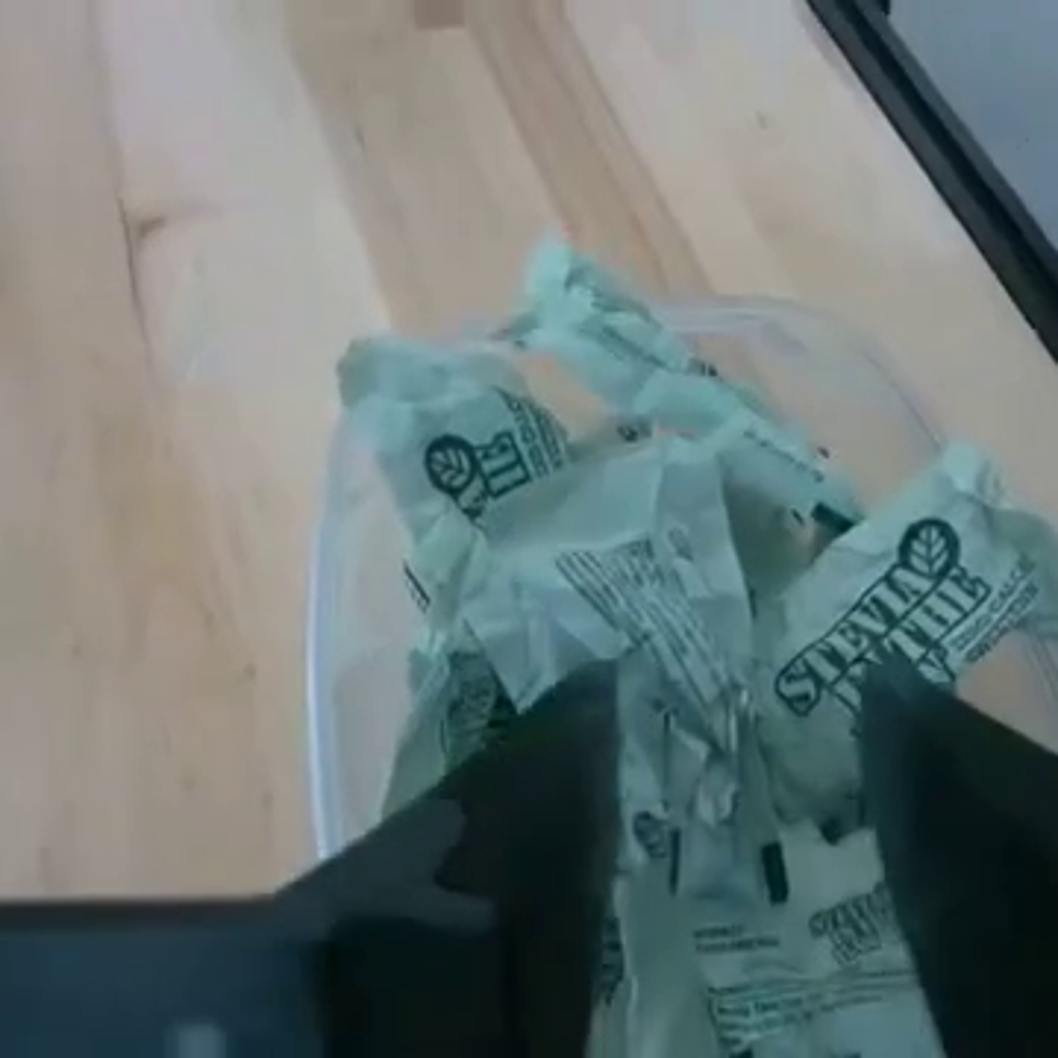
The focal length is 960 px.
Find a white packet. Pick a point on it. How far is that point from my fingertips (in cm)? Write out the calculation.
Where the fingertips would meet: at (746, 704), depth ~ 11.0 cm
White packet: at (947, 574), depth ~ 12.0 cm
Ahead = object depth - fingertip depth = 12.0 - 11.0 = 1.0 cm
Right of the fingertips ~ 2.7 cm
Down from the fingertips ~ -1.4 cm
Straight-line distance = sqrt(ahead**2 + right**2 + down**2) = sqrt(1.0**2 + 2.7**2 + (-1.4)**2) = 3.2 cm
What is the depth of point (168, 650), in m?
0.158
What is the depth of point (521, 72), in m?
0.235
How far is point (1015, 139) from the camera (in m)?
1.564
